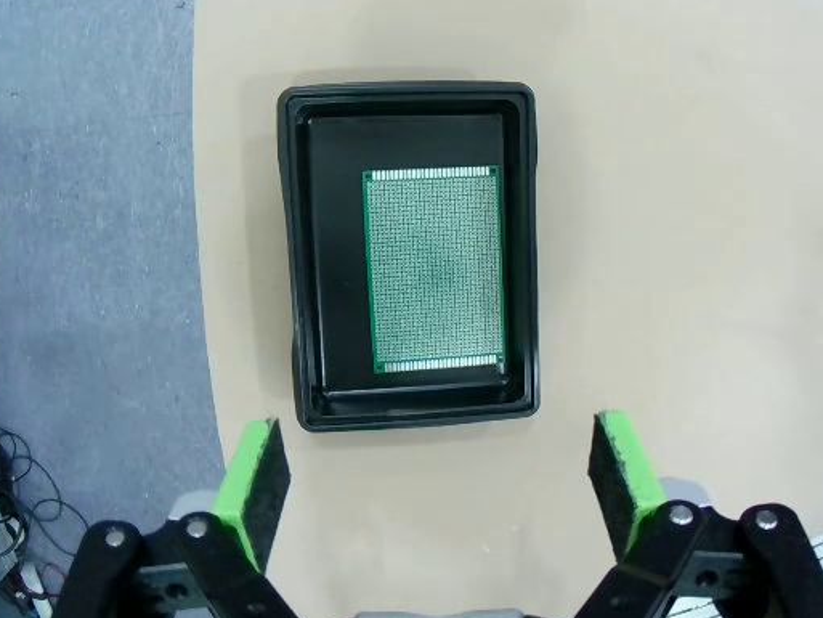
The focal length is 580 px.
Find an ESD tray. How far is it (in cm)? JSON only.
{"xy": [292, 257], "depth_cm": 29.9}
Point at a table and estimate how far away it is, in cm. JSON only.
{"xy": [697, 177], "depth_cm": 35.9}
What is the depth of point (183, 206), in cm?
113.8
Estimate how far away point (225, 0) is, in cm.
31.0
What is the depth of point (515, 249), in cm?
32.8
